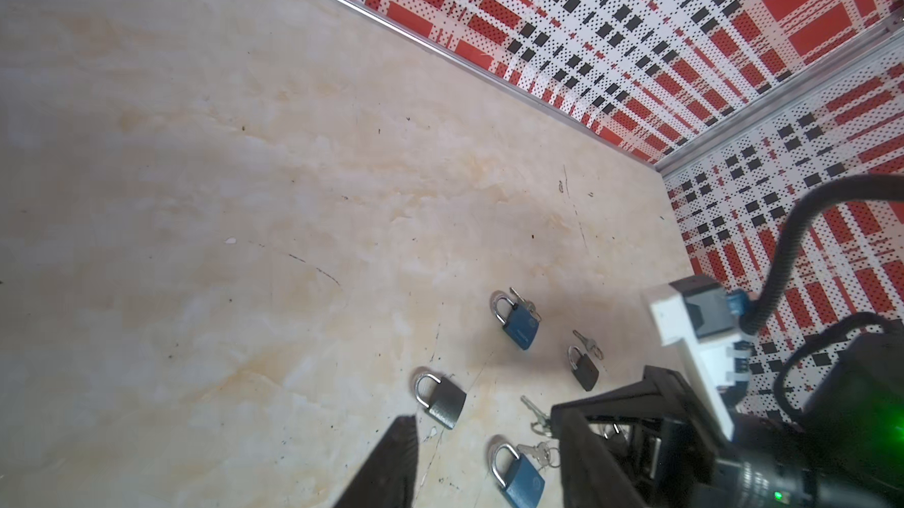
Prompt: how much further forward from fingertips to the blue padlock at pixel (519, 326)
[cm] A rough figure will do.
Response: 24 centimetres

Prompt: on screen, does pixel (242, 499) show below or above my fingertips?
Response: below

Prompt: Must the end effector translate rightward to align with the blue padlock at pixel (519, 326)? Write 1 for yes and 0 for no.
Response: 1

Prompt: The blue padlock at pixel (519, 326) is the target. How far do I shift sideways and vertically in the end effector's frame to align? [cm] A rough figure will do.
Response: right 4 centimetres and down 17 centimetres

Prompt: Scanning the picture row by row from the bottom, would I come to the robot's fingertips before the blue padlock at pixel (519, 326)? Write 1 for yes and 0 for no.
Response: 1

